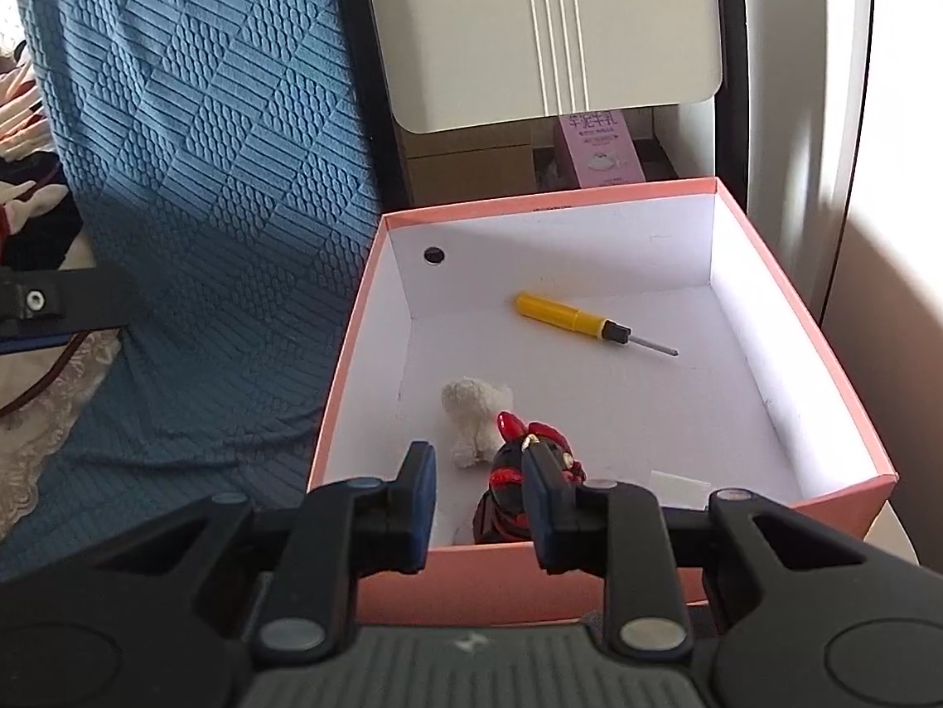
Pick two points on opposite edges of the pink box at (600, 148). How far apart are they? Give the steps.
Physical size ≈ 17.8 cm
Edge pixels: (556, 153), (634, 145)
Size in the image = √((634 − 556)² + (153 − 145)²) = 78 px
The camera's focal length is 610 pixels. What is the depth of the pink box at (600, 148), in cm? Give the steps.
Depth = focal length × physical size ÷ size in the image = 610 × 17.8 ÷ 78 = 139.2 cm
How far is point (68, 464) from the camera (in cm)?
50.6
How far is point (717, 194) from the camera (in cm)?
48.9
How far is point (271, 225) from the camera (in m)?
0.552
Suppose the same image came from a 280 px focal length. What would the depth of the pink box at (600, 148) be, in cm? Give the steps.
Depth = focal length × physical size ÷ size in the image = 280 × 17.8 ÷ 78 = 63.9 cm
